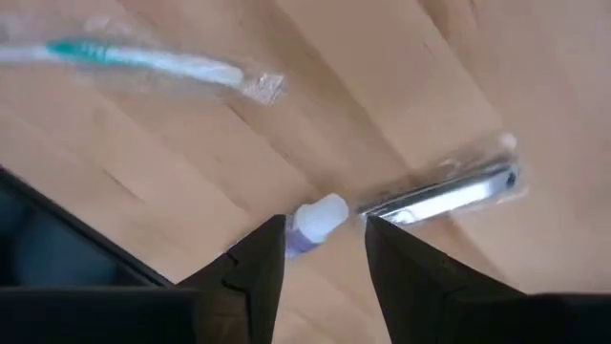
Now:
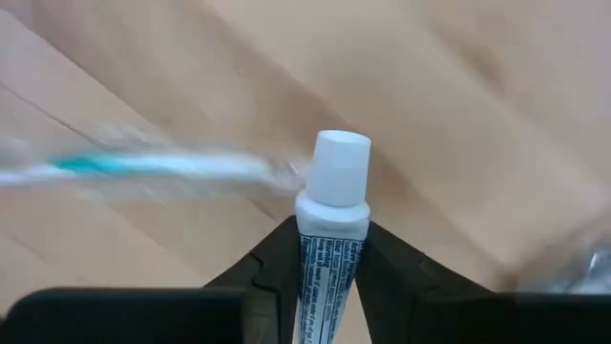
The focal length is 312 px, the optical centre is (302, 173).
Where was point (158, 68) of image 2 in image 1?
out of view
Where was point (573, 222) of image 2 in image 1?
[476, 155]
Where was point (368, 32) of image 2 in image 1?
out of view
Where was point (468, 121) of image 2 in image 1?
[411, 62]
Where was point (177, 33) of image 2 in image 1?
out of view
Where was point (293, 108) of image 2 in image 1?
[267, 27]
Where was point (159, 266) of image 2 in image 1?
[147, 149]
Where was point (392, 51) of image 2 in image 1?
out of view
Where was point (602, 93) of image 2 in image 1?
[520, 54]
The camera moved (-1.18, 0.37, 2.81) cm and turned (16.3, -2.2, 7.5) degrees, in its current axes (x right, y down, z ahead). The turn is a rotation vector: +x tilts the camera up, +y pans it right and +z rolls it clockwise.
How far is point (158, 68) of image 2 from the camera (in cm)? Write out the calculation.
Match in image 1: out of view, so can't triangulate
Estimated depth ≈ 11.8 cm
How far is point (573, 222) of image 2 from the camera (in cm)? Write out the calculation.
Match in image 1: (476, 155)
Lens distortion: small
Corrected for the turn = (476, 155) rotated by (-16.3, 2.2, -7.5) degrees = (497, 221)
Shift in x = 497 - 573 = -76 px
Pixels from centre = 497 - 302 = 195 px
Depth = (focal length × move right - pixels from centre × move ahead) / shift = (312 × (-1.18) - 195 × 2.81) / (-76) = (-368.16 - 547.95) / (-76) = -916.11 / (-76) = 12.1 cm
